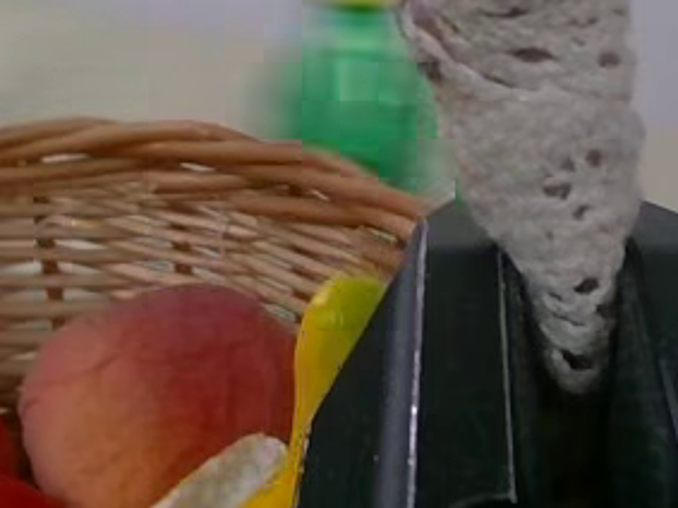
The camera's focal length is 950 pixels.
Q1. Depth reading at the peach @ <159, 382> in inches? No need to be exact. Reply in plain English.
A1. 8 in or so.

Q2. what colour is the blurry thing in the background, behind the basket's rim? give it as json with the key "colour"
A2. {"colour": "green"}

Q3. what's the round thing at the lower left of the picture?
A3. it's a reddish peach, or a fake one.

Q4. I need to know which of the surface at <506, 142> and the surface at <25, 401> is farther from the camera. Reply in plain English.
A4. The surface at <25, 401>, by depth.

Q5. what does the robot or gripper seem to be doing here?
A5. it seems to be holding a pale, pitted object in its dark jaws next to a basket, maybe to put it in or having just taken it out.

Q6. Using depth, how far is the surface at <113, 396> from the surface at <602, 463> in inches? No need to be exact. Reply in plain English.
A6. 6 in or so.

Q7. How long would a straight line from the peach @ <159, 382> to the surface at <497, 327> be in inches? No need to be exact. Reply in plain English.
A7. It's about 6 in.

